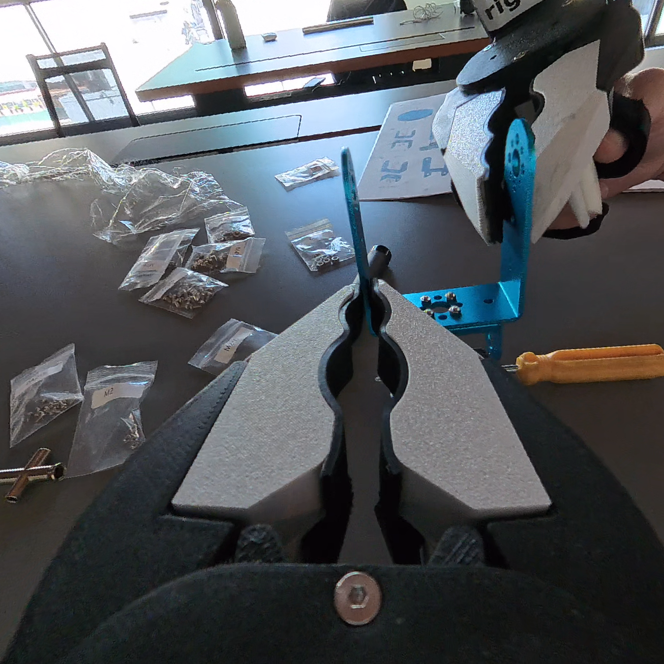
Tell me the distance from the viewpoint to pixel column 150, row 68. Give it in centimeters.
Somewhere near 319.1 centimeters.
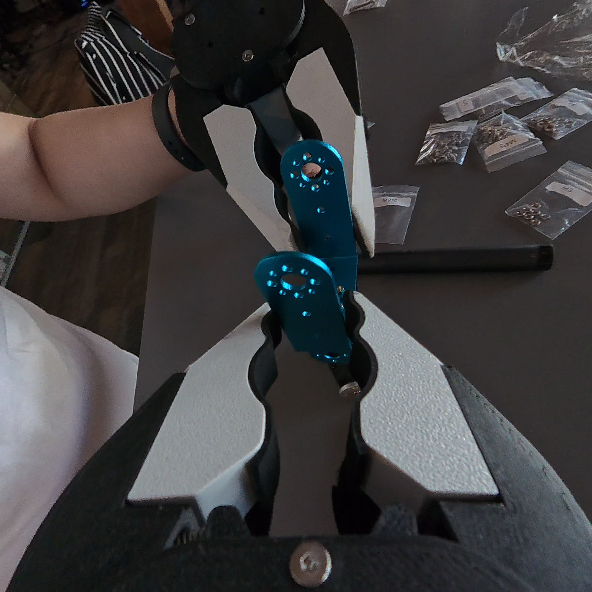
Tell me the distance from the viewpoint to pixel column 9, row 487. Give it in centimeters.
Somewhere near 19.6 centimeters.
